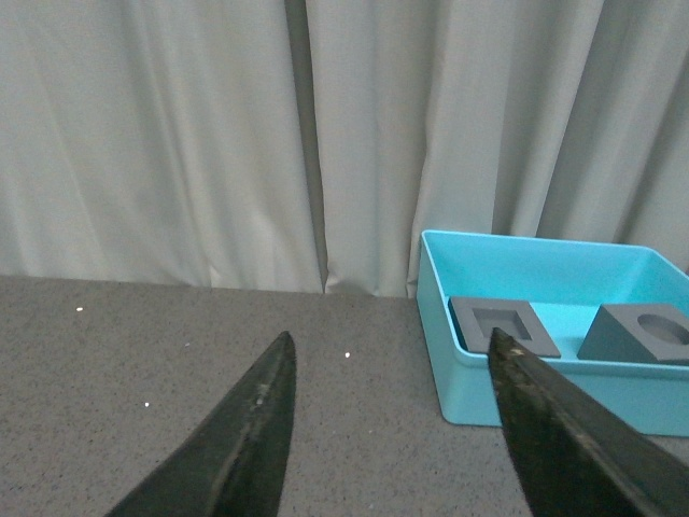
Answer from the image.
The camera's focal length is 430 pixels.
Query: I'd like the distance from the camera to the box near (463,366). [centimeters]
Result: 37.7 cm.
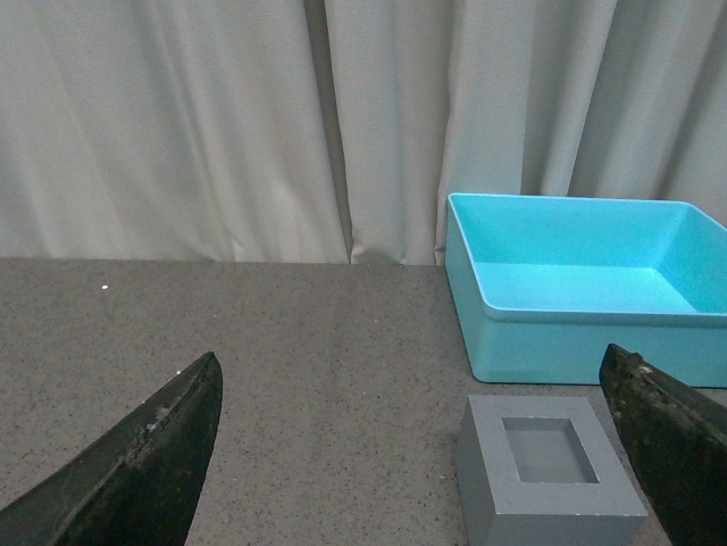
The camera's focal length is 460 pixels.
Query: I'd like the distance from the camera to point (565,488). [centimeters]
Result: 27.3 cm.
